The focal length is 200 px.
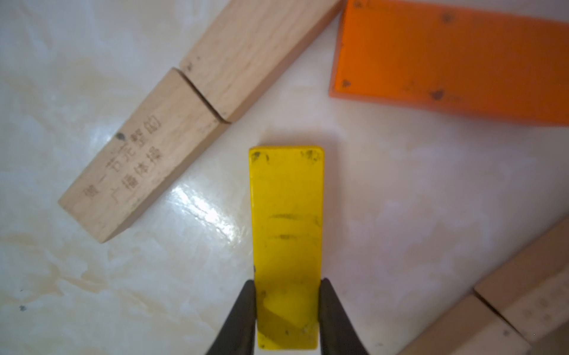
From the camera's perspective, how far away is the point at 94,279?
0.360 ft

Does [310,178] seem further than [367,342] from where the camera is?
No

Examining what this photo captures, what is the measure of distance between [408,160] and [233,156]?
0.261 ft

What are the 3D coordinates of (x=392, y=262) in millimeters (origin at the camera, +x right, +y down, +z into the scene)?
(56, 40, 101)

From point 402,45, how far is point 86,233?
16.3 centimetres

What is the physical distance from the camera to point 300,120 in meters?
0.087

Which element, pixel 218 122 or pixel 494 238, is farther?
pixel 494 238

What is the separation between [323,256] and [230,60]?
0.091 meters

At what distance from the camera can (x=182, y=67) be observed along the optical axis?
0.071 m

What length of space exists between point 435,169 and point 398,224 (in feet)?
0.093

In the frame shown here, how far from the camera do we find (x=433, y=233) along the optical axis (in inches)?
3.80

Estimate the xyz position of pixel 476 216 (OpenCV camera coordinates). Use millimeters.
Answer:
(92, 17, 94)

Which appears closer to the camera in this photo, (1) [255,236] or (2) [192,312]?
(1) [255,236]

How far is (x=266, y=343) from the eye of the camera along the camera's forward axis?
9.4 centimetres

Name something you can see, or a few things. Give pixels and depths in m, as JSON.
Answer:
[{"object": "yellow painted flat block", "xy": [287, 221], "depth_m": 0.081}]

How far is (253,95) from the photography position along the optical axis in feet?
0.250

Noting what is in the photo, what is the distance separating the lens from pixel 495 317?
9.0 centimetres

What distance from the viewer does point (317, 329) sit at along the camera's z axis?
3.62 inches
